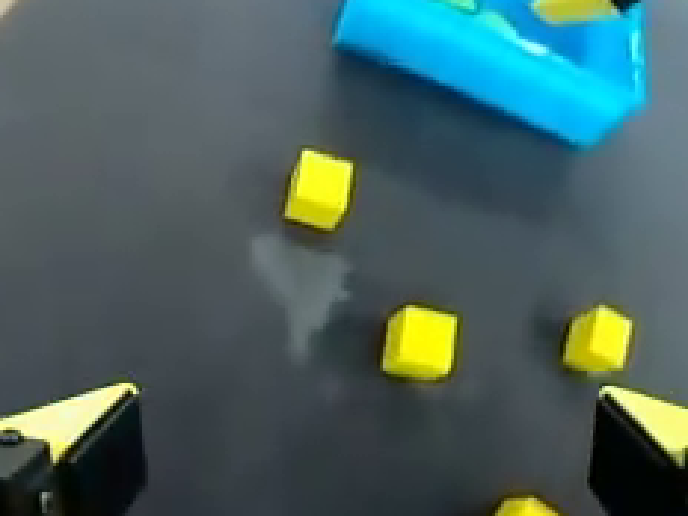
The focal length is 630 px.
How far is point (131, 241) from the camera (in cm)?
33.1
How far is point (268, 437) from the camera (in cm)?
30.5
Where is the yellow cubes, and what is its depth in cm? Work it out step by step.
Position in the image: (419, 339)
Opposite edges: (419, 306), (419, 381)
Apparent size = 381 - 306 = 75 px
Real size: about 4.2 cm
Depth = focal length * real size / apparent size = 630 * 4.2 / 75 = 35.3 cm
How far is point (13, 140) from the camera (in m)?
0.33
